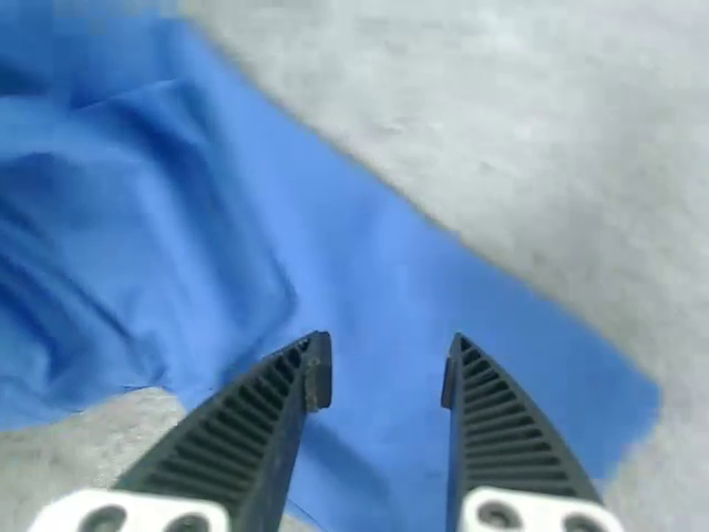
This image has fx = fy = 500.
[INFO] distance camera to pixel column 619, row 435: 9.9 inches
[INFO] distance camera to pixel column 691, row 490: 10.6 inches
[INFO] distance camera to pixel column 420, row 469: 9.6 inches
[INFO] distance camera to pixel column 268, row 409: 4.1 inches
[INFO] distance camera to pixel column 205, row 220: 8.0 inches
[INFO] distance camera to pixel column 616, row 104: 8.6 inches
